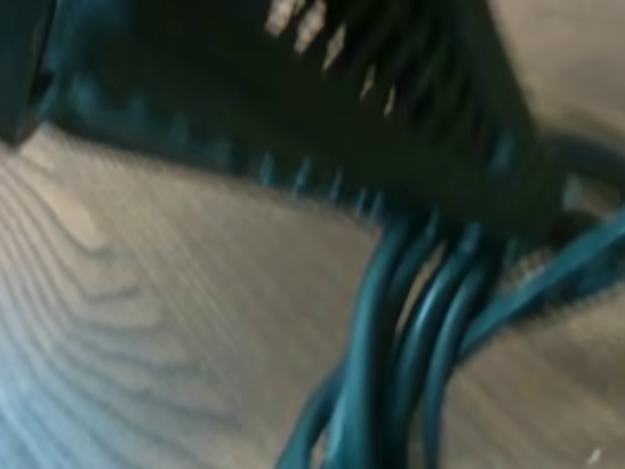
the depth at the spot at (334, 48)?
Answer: About 0.104 m.
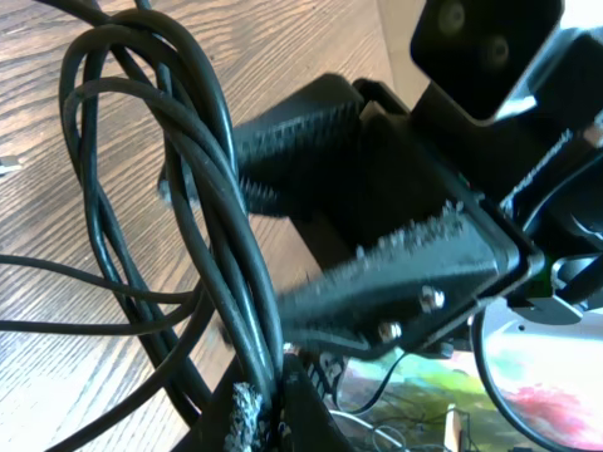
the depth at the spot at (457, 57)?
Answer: About 0.126 m.
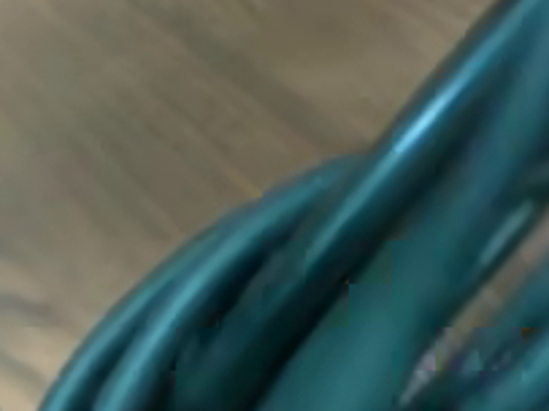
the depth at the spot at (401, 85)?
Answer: About 0.249 m.
